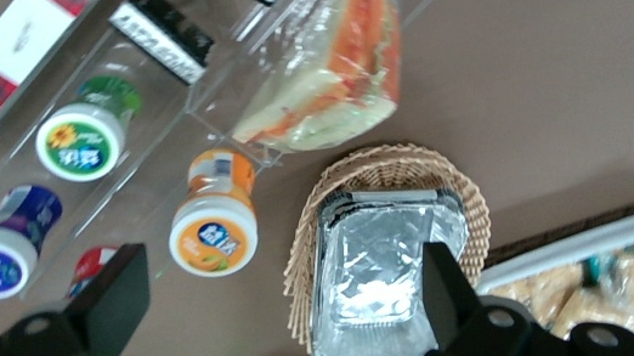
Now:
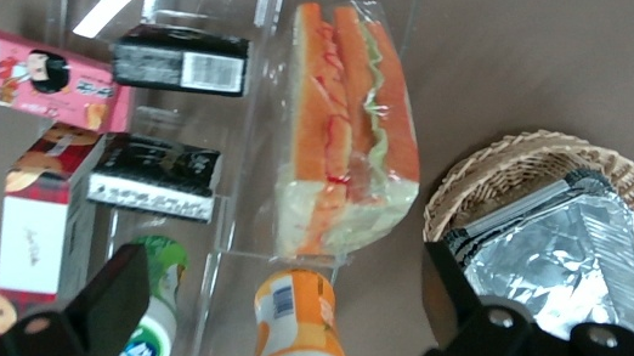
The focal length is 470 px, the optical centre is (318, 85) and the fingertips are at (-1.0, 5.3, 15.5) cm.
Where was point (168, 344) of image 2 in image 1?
[114, 160]
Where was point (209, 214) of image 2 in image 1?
[194, 81]
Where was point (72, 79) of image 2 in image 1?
out of view
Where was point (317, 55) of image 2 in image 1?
[354, 4]
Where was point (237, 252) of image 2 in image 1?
[201, 119]
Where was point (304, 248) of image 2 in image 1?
[268, 131]
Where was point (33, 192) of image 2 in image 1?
out of view
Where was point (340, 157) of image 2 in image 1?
[355, 69]
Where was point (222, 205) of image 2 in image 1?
[203, 80]
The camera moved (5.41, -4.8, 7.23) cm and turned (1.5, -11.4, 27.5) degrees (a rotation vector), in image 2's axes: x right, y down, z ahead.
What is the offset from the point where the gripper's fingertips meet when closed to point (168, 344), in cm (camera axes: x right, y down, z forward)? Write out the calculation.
In image 1: (114, 160)
Lens distortion: small
Without the rotation = (114, 160) rotated by (-1.5, 11.4, -27.5) degrees = (270, 228)
Shift in y = 228 − 344 = -116 px
Pixels from centre = 228 − 85 = 143 px
Depth = (focal length × move down − pixels from centre × move ahead) ÷ shift = (470 × (-4.8) − 143 × 7.23) ÷ (-116) = (-2256 − 1033.89) ÷ (-116) = -3289.89 ÷ (-116) = 28.4 cm
Right of the camera ≈ -9.2 cm
Down from the camera ≈ 15.8 cm
From the fingertips = (right, down, depth) − fingertips = (-9.2, 15.8, 28.4) − (-1.0, 5.3, 15.5) = (-8.2, 10.5, 12.9) cm
Between the fingers? no
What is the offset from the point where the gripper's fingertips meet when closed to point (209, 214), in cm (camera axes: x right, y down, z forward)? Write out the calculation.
In image 1: (194, 81)
Lens distortion: small
Without the rotation = (194, 81) rotated by (-1.5, 11.4, -27.5) degrees = (301, 127)
Shift in x = 301 − 209 = 92 px
Pixels from centre = 301 − 318 = -17 px
Depth = (focal length × move right − pixels from centre × move ahead) ÷ shift = (470 × 5.41 − (-17) × 7.23) ÷ 92 = (2542.7 − (-122.91)) ÷ 92 = 2665.61 ÷ 92 = 29.0 cm
Right of the camera = (x − centre x) × depth ÷ focal length = (209 − 318) × 29.0 ÷ 470 = -6.7 cm
Down from the camera = (y − centre y) × depth ÷ focal length = (214 − 85) × 29.0 ÷ 470 = 8.0 cm
From the fingertips = (right, down, depth) − fingertips = (-6.7, 8.0, 29.0) − (-1.0, 5.3, 15.5) = (-5.7, 2.7, 13.5) cm
Between the fingers? no
